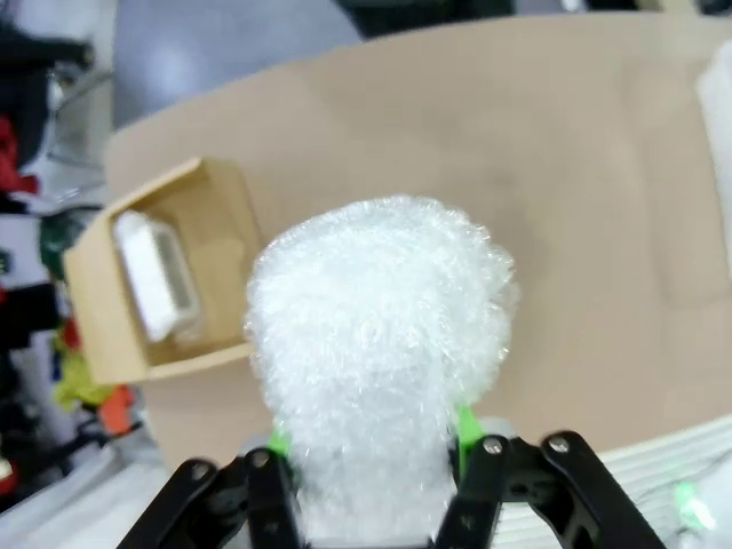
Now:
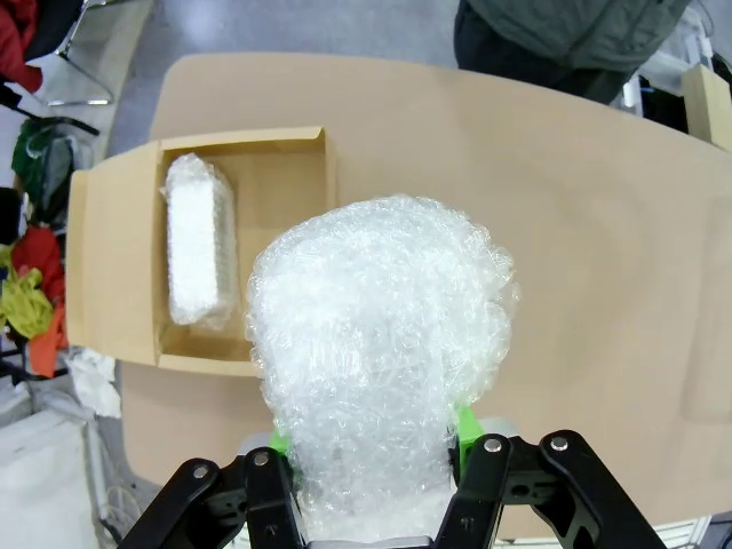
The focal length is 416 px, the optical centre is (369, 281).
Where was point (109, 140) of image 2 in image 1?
hidden
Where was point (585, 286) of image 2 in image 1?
[491, 203]
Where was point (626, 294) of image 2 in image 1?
[541, 197]
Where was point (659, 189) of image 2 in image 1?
[547, 82]
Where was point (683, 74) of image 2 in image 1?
out of view
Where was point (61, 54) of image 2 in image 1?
[48, 154]
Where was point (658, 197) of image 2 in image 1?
[548, 90]
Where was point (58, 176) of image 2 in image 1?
hidden
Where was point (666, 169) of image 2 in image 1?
[549, 60]
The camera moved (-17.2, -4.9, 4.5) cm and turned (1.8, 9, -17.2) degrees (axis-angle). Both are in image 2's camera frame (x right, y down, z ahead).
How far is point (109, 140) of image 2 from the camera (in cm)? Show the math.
In image 1: hidden, so can't triangulate
Depth by eye ≈ 140.0 cm
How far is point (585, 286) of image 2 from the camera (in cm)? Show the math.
In image 1: (491, 203)
Lens distortion: too large to triangulate
Depth by eye ≈ 46.1 cm
